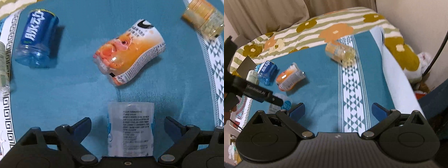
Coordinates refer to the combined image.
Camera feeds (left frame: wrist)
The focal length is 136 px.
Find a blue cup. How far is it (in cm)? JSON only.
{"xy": [37, 38], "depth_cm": 15.5}
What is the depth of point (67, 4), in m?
0.22
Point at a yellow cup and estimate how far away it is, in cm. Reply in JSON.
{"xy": [206, 17], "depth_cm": 18.4}
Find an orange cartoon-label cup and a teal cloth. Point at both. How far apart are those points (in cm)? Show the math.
Orange cartoon-label cup: pixel (129, 53), depth ≈ 15.4 cm
Teal cloth: pixel (87, 93), depth ≈ 20.3 cm
Difference in the image plane ≈ 8.0 cm
Depth difference = 20.3 - 15.4 = 4.9 cm
Total distance = √(difference in the image plane² + depth difference²) = √(8.0² + 4.9²) = 9.4 cm
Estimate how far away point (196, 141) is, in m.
0.08
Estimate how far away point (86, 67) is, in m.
0.21
